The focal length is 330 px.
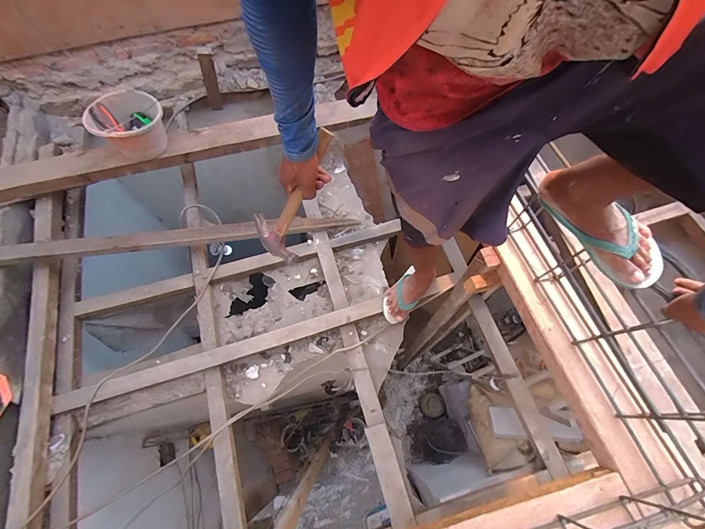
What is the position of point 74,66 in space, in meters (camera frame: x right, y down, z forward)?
(-1.240, -0.882, 1.456)

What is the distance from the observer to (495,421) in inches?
92.73

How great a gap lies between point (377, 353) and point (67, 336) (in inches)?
44.66

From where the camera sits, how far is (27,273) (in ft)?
4.030

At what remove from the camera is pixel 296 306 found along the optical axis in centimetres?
129.0

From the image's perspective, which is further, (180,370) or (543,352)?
(180,370)

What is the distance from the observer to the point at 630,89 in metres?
0.377

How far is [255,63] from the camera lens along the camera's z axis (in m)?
1.656

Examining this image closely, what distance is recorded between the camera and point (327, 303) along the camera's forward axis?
1293 mm

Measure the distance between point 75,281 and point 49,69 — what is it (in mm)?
950

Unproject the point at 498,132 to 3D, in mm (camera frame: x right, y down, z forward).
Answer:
(219, -197, 490)

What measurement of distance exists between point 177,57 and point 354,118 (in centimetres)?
91.7

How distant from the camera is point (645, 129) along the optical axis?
1.327 ft

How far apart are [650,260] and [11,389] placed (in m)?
1.727

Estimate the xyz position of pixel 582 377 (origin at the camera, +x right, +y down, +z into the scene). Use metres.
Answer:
(0.546, 0.268, 0.774)

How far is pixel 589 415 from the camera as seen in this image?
742mm

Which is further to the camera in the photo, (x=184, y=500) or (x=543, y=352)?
(x=184, y=500)

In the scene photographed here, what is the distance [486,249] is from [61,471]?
1466mm

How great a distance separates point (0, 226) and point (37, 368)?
21.24 inches

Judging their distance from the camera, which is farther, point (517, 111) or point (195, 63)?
point (195, 63)

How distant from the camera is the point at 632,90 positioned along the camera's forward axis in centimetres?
37.7

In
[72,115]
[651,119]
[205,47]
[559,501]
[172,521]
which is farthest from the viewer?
[172,521]

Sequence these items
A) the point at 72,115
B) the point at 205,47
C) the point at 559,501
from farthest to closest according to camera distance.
the point at 72,115 > the point at 205,47 > the point at 559,501
